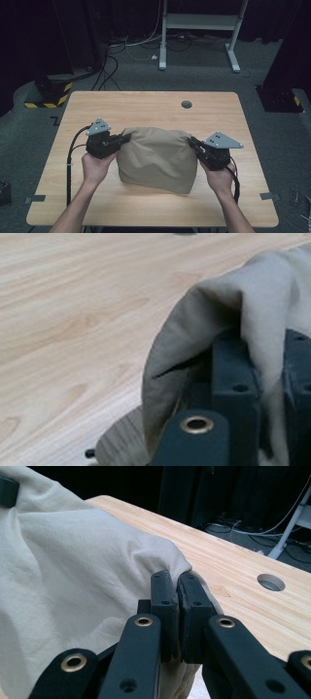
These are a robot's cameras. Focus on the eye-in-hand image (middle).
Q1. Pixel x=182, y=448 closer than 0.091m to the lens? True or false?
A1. True

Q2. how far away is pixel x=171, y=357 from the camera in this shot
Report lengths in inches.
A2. 5in

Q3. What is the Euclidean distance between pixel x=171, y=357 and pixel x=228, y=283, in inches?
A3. 1in

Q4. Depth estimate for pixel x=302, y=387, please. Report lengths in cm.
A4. 8cm

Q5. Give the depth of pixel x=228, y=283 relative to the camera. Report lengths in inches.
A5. 4in

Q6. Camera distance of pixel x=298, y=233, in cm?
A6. 49cm

